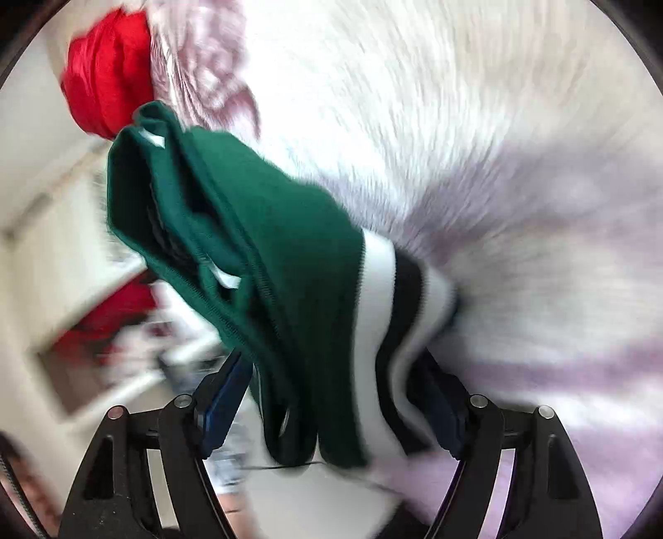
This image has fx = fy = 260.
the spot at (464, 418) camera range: 6 cm.
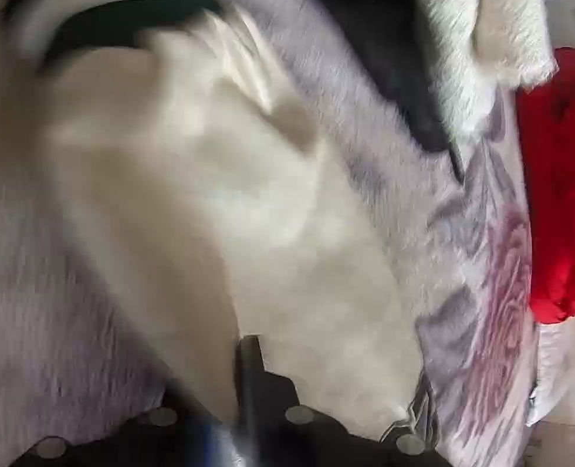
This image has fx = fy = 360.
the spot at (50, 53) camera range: 9 cm.
